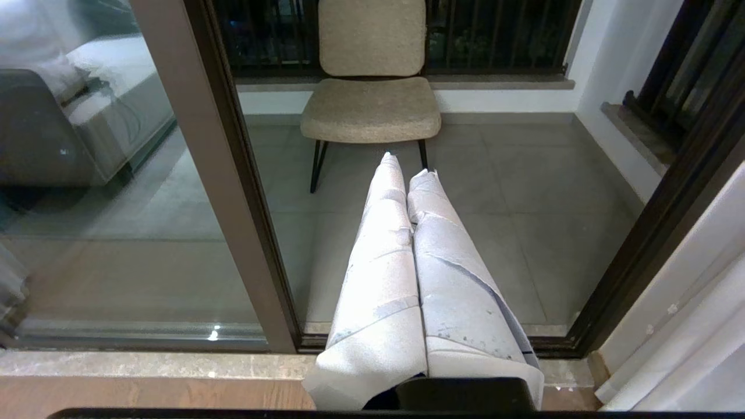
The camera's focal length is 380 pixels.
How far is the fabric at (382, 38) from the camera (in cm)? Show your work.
Physical span ≈ 51.5 cm
Edges: (319, 38), (425, 38)
Span in the image = 425 − 319 = 106 px
Depth = focal length × physical span ÷ span in the image = 380 × 51.5 ÷ 106 = 184.6 cm
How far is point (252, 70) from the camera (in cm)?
220.8
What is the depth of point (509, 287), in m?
1.45
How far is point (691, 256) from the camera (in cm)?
72.3
